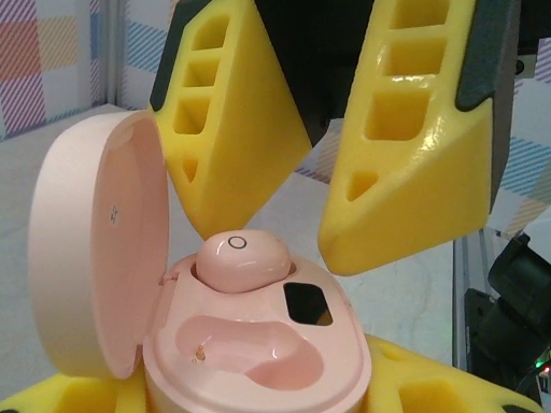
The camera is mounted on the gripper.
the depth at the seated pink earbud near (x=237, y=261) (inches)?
Close to 3.4 inches.
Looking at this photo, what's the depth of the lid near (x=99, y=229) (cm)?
It's about 5.4 centimeters away.
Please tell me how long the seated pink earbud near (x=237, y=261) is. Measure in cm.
It measures roughly 2.0 centimeters.
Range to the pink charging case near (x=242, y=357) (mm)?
Roughly 72 millimeters from the viewpoint.
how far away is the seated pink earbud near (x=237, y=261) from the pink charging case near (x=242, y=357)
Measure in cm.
Just about 2.0 centimeters.
